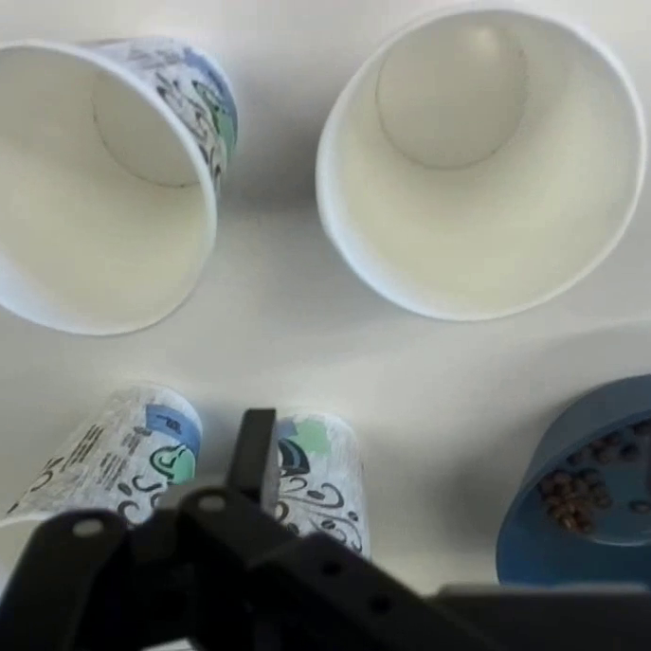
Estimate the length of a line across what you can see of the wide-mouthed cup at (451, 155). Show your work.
Physical span ≈ 8.7 cm
Opposite edges: (330, 115), (632, 216)
Span in the image = √((632 − 330)² + (216 − 115)²) = 318 px
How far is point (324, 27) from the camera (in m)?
0.28
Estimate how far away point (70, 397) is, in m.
0.39
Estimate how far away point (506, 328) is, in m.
0.35
